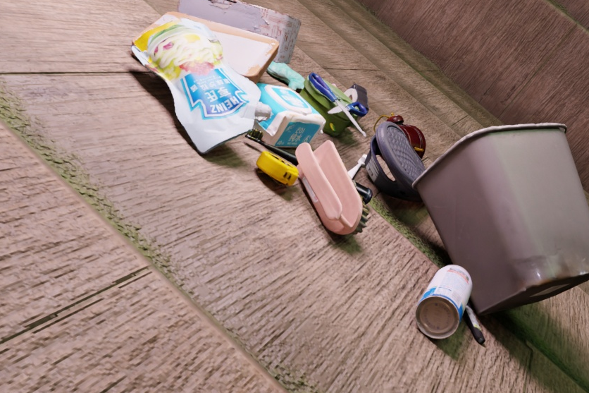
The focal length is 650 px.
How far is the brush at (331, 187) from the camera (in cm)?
84.2
